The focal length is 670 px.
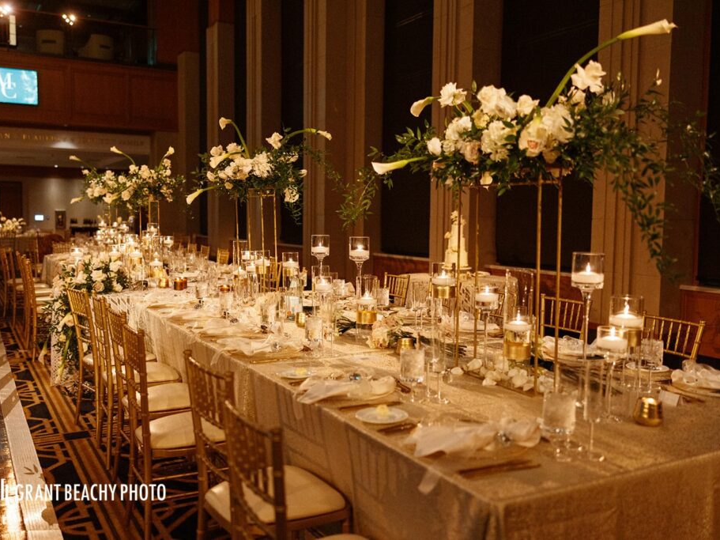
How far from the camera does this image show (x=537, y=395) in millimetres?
2390

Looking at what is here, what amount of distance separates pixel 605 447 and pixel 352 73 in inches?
303

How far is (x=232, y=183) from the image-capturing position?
458cm

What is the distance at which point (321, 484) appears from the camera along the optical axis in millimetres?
2297

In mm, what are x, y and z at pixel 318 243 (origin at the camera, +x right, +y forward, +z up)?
(-257, 4204, 168)

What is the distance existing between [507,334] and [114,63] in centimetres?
1302

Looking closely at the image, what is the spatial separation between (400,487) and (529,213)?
17.1 ft

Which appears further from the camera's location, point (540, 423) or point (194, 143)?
point (194, 143)

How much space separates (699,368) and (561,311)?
8.94 feet

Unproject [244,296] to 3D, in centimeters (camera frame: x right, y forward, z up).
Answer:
(-72, 421, -16)

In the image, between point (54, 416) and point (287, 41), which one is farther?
point (287, 41)

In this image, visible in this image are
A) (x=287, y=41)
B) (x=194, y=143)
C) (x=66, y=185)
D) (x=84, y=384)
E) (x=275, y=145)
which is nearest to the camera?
(x=275, y=145)

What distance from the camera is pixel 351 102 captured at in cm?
890

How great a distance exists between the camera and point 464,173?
8.18ft

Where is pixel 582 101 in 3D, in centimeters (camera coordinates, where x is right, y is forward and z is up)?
(70, 211, 53)

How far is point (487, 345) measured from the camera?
3214 mm

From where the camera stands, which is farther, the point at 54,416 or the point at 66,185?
the point at 66,185

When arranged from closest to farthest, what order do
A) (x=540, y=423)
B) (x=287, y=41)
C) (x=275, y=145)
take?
(x=540, y=423), (x=275, y=145), (x=287, y=41)

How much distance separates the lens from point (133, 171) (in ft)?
23.7

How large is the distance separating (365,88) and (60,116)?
24.5 feet

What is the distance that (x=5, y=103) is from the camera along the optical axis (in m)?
12.5

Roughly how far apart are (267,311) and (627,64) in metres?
3.33

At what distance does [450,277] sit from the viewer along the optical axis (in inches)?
115
